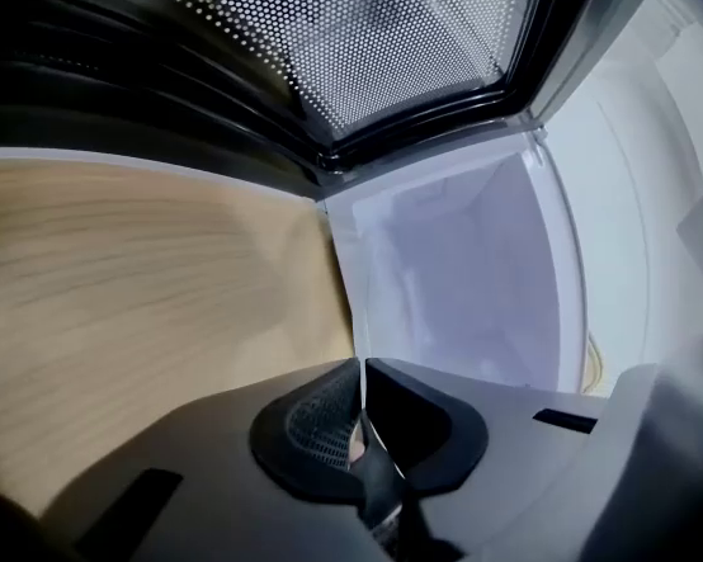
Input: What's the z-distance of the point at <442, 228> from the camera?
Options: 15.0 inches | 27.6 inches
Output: 15.0 inches
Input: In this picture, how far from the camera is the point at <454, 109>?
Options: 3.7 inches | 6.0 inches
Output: 3.7 inches
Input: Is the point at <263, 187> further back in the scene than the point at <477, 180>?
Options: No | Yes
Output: No
